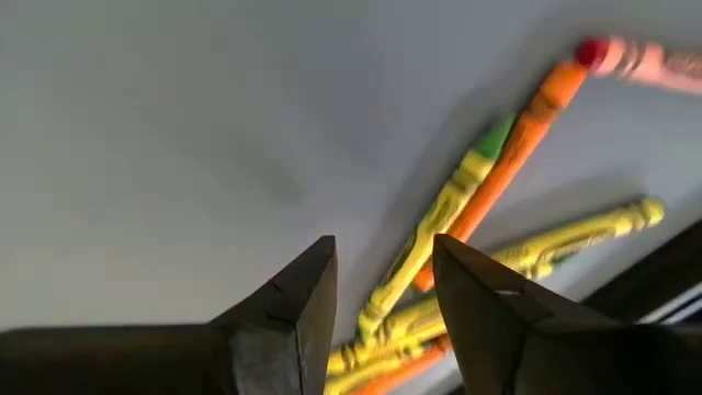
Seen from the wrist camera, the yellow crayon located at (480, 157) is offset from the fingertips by 2.7 centimetres to the right.
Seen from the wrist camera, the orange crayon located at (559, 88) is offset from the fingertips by 4.4 centimetres to the right.
